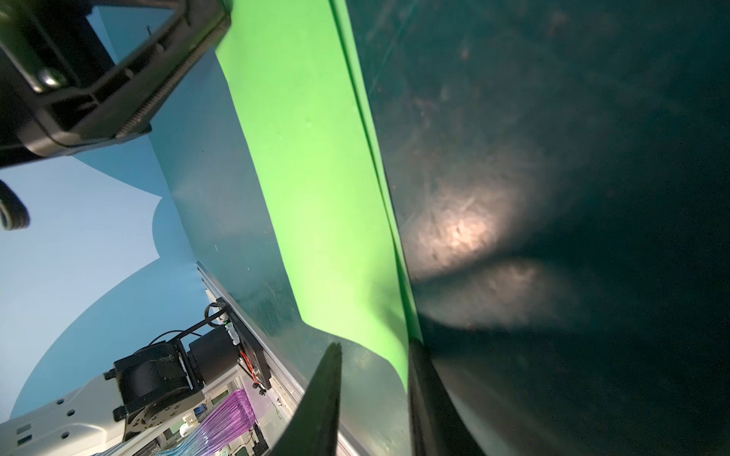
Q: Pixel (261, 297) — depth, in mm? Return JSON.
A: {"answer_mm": 247}
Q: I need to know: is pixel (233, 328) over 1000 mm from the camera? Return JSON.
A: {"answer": false}
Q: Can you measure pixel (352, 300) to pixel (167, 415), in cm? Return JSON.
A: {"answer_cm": 36.0}
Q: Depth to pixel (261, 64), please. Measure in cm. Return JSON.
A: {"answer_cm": 10.7}
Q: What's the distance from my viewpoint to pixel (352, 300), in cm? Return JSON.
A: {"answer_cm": 11.8}
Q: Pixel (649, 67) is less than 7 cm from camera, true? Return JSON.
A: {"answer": true}
